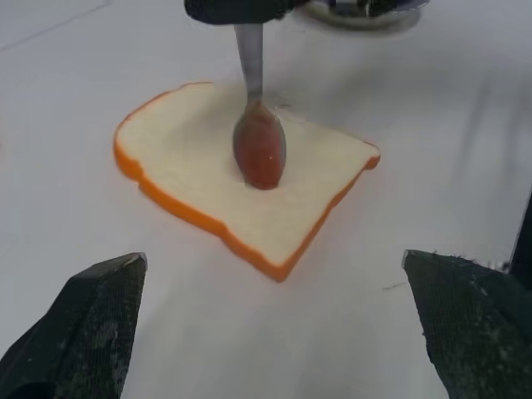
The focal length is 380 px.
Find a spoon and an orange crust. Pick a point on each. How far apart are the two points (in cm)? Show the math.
Spoon: pixel (258, 137), depth ≈ 18.6 cm
Orange crust: pixel (131, 169), depth ≈ 21.4 cm
Offset in the image plane ≈ 7.2 cm
Depth offset = 21.4 - 18.6 = 2.8 cm
Distance = sqrt(offset in the image plane^2 + depth offset^2) = sqrt(7.2^2 + 2.8^2) = 7.7 cm
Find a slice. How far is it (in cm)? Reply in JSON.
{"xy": [173, 142], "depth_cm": 22.2}
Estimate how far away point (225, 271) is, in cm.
18.1
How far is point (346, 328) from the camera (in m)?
0.164
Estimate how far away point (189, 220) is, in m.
0.197
